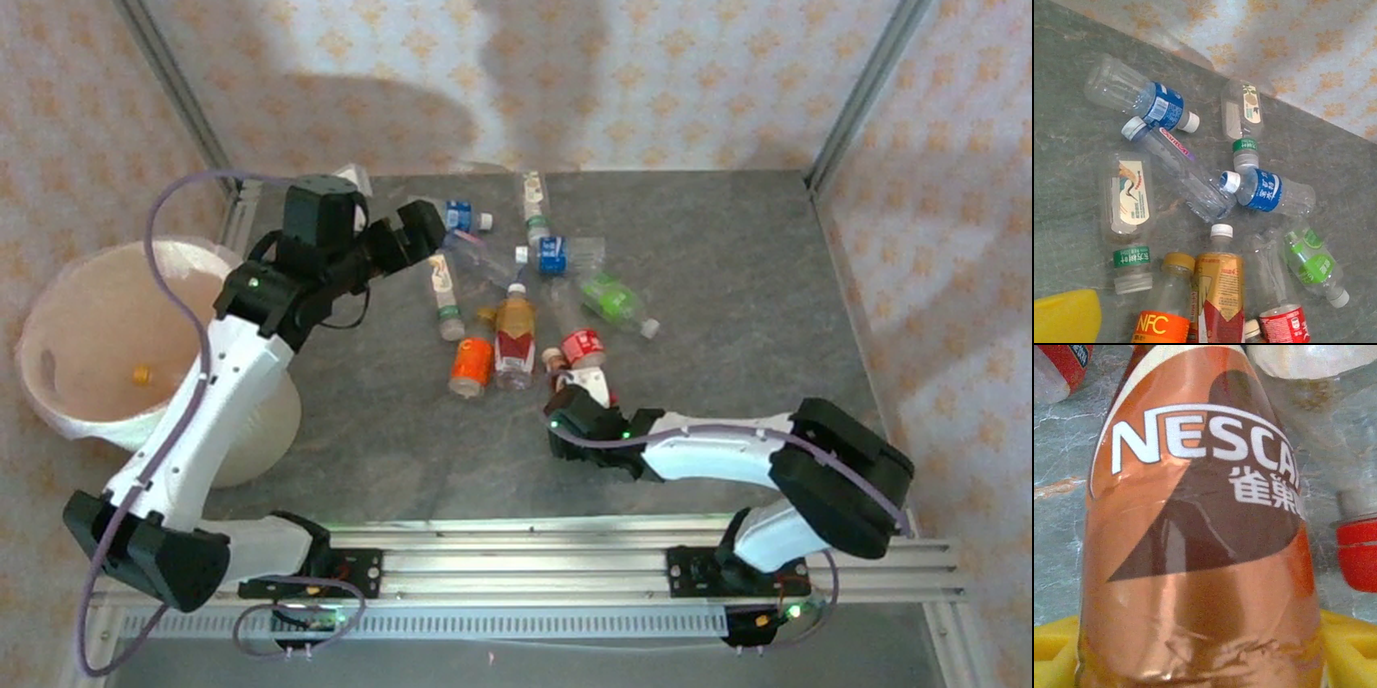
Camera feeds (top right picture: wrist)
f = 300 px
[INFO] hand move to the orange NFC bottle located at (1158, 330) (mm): 91 to the left, then 200 down, then 145 forward
